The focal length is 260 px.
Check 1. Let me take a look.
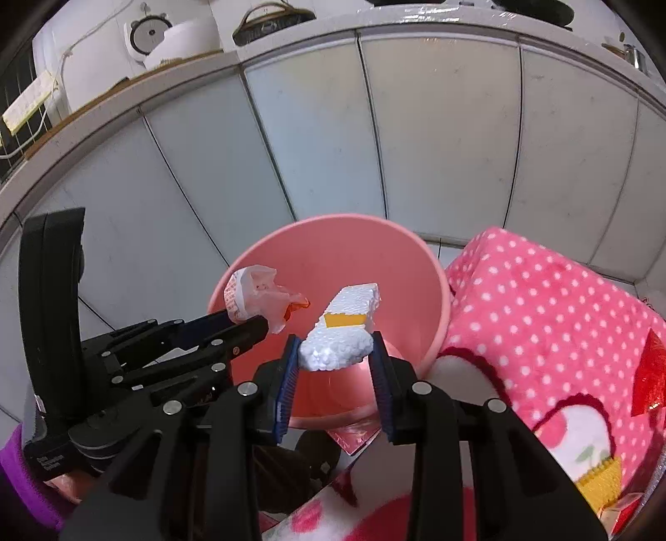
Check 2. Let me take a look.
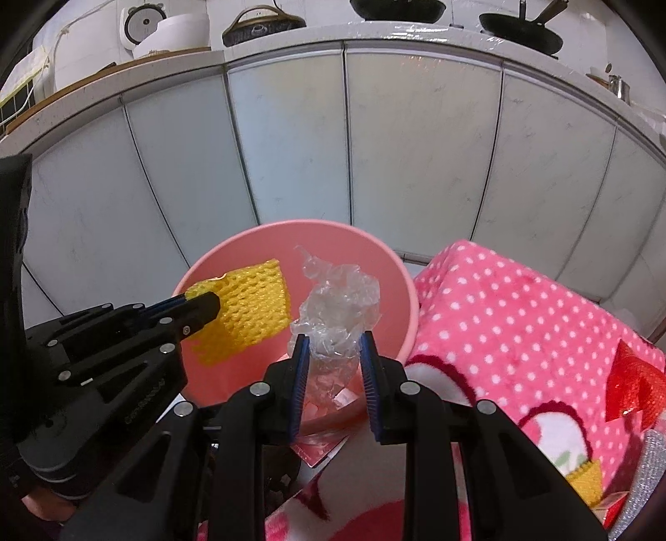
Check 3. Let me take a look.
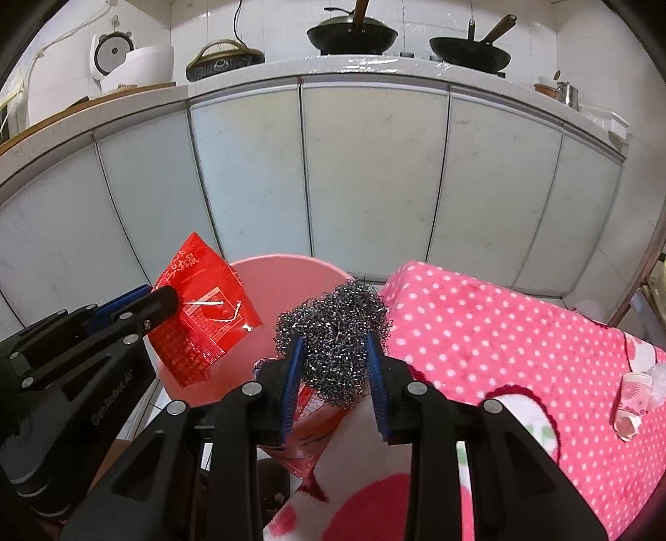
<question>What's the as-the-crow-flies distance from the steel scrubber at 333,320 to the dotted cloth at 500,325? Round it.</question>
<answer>20 cm</answer>
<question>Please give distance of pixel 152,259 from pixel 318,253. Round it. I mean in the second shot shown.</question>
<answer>50 cm</answer>
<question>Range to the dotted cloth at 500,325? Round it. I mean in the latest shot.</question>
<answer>22 cm</answer>
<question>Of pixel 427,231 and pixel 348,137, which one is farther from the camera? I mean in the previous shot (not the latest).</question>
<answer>pixel 427,231</answer>
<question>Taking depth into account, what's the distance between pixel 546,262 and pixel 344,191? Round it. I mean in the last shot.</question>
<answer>81 cm</answer>
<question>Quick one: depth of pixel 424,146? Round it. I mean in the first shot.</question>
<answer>60 cm</answer>
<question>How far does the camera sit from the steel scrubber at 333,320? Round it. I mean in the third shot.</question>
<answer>12 cm</answer>
